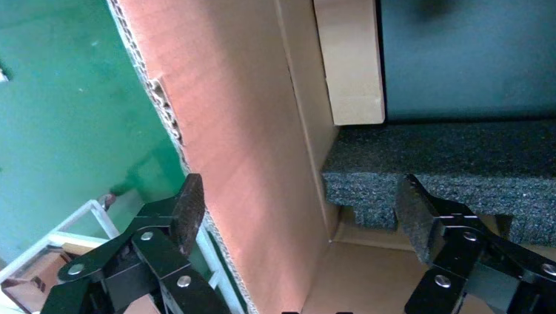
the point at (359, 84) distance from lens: 12.7 inches.
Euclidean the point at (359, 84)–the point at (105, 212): 74.0 inches.
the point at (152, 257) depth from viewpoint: 3.9 inches.
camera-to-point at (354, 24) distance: 11.5 inches.
